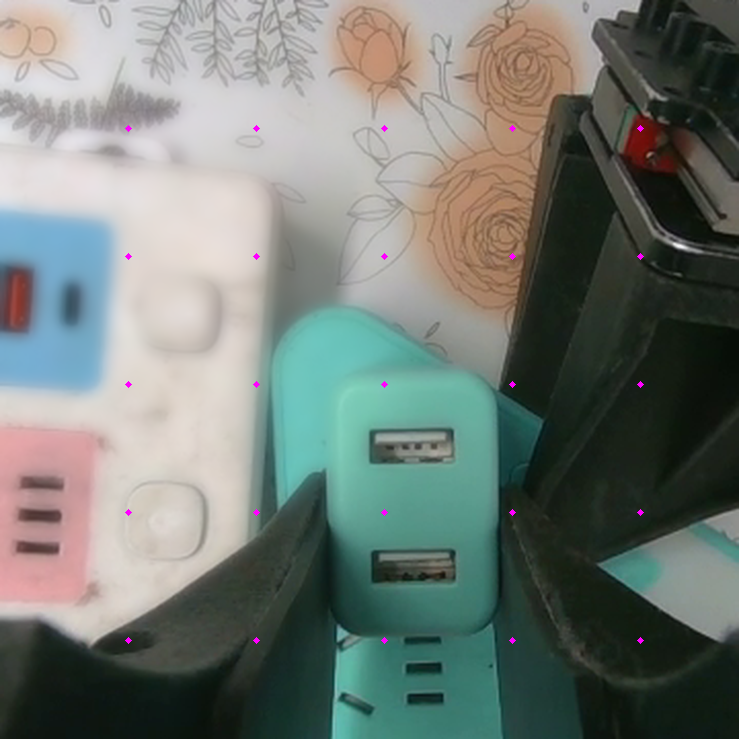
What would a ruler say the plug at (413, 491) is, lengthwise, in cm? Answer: Estimated 4.0 centimetres.
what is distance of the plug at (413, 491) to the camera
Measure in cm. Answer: Roughly 12.0 centimetres from the viewpoint.
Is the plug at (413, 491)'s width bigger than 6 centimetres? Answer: no
